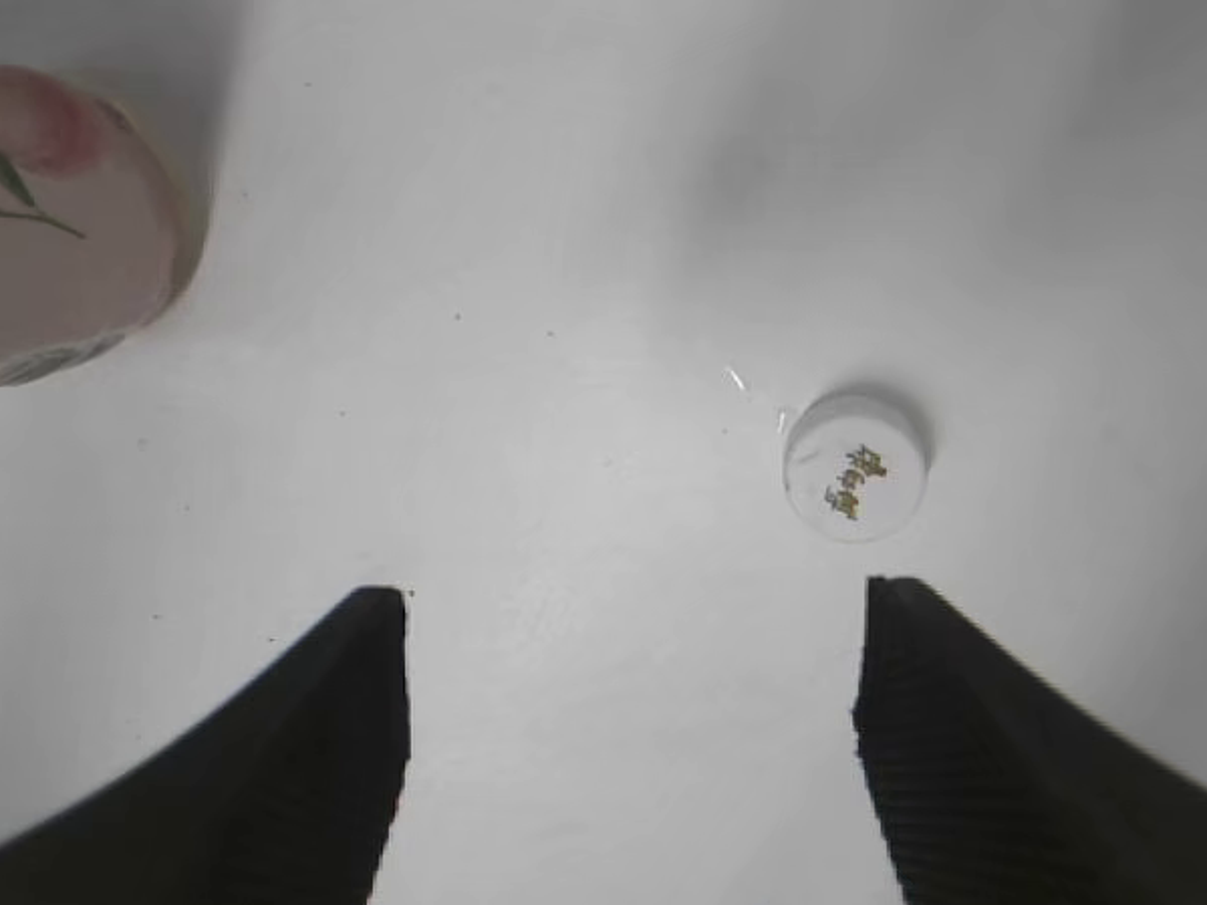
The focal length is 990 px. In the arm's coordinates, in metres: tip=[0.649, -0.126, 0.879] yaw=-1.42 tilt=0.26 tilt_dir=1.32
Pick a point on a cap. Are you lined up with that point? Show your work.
Cap: at (857, 470)
Spot straight below the gripper: (738, 419)
Offset right in the picture ≈ 0.026 m
Offset up in the picture ≈ -0.006 m
Picture right, in the arm's axes = (cos(yaw), sin(yaw)) = (cos(-1.42), sin(-1.42)) = (0.150, -0.989)
Picture up, in the arm's axes = (-sin(yaw), cos(yaw)) = (0.989, 0.150)
Move = offset right × picture right + offset up × picture up = 0.026 × (0.150, -0.989) + (-0.006) × (0.989, 0.150) = (-0.002, -0.027) m
Target = tip + move = (0.649, -0.126) + (-0.002, -0.027) = (0.647, -0.153) m
Distance to move = √((-0.002)² + (-0.027)²) = 0.027 m
Lined up (within 0.02 m)? 0.027 ≥ 0.02, so no
